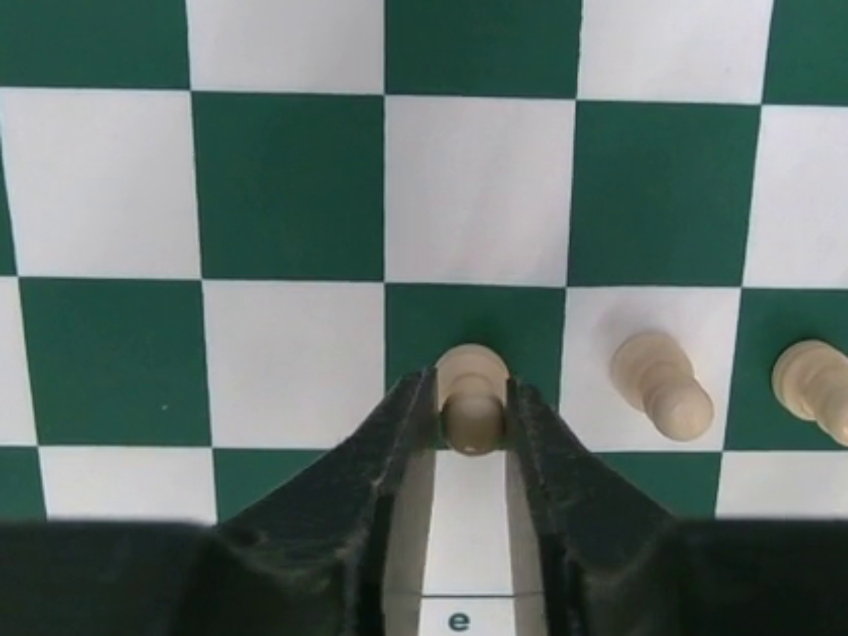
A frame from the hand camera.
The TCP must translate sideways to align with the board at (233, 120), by 4.5 centimeters to the left.
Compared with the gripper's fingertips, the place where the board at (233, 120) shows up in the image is higher.
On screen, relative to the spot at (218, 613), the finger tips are higher.
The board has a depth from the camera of 15.1 centimeters.
